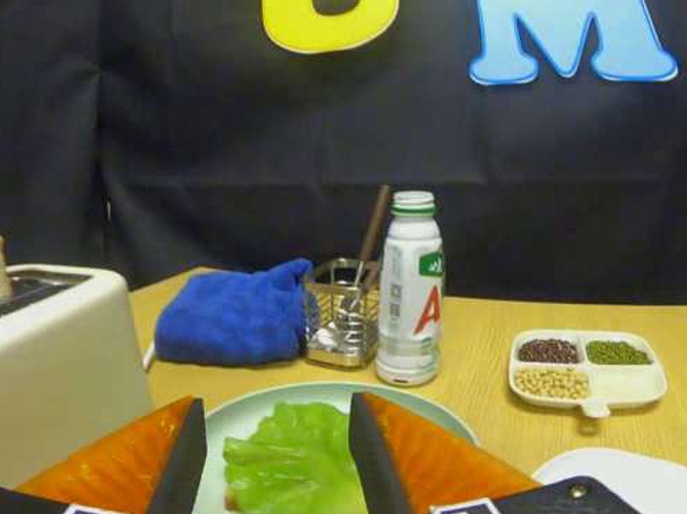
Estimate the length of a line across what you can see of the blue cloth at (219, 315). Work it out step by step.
True span ≈ 16.6 cm
Edge pixels: (158, 319), (309, 310)
Span in pixels = √((309 - 158)² + (319 - 310)²) = 151 px
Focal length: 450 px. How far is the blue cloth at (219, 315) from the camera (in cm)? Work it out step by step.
Depth = focal length × true span / span in pixels = 450 × 16.6 / 151 = 49.5 cm
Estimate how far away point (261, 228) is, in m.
0.883
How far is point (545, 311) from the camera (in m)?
0.520
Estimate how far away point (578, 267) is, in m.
0.608
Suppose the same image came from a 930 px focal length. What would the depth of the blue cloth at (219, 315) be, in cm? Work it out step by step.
Depth = focal length × true span / span in pixels = 930 × 16.6 / 151 = 102.2 cm
